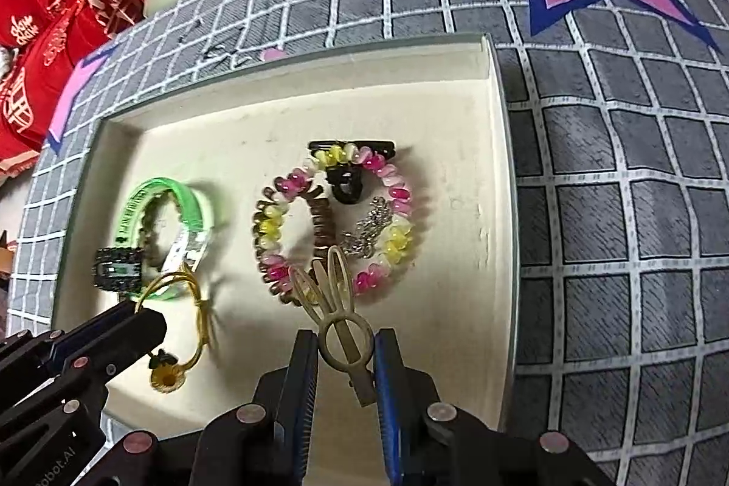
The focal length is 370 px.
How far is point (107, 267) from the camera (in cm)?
21.9
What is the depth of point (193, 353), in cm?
19.7
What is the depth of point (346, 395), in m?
0.164
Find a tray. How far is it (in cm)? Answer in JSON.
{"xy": [236, 131], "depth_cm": 22.7}
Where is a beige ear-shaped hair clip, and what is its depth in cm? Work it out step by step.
Pixel: (334, 290)
Edge pixels: (314, 262), (367, 405)
Apparent span = √((367 − 314)² + (405 − 262)²) = 153 px
True span ≈ 5.6 cm
Distance = focal length × true span / apparent span = 370 × 5.6 / 153 = 13.5 cm
